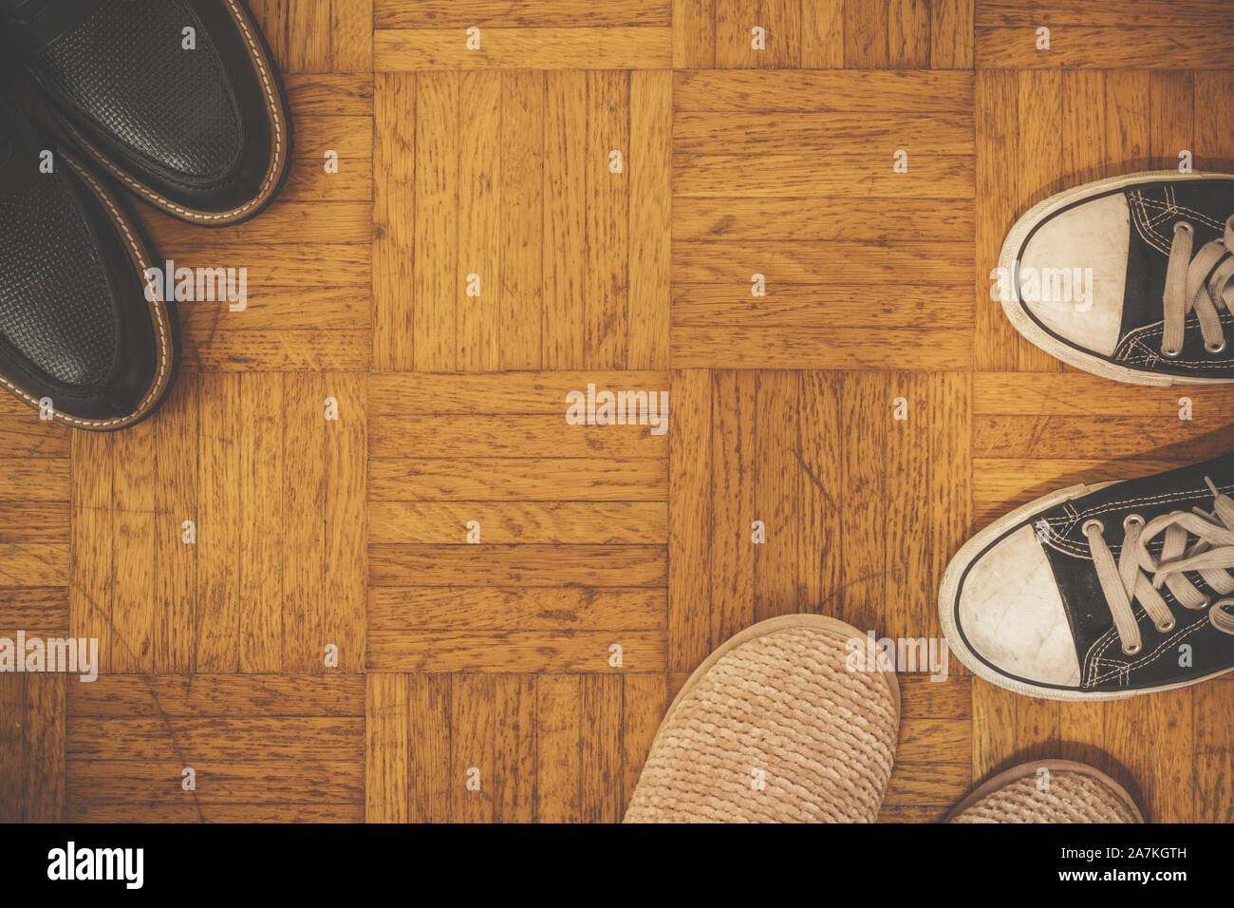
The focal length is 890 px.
**Question:** Would the white rubber toe bumper at (1080, 272) make it through a 5 centimetres-wide passage? Return a boolean.
**Answer:** false

**Question:** For this image, determine the depth of the pair of beige slippers at (822, 744). No need to be exact.
**Answer:** 43 centimetres

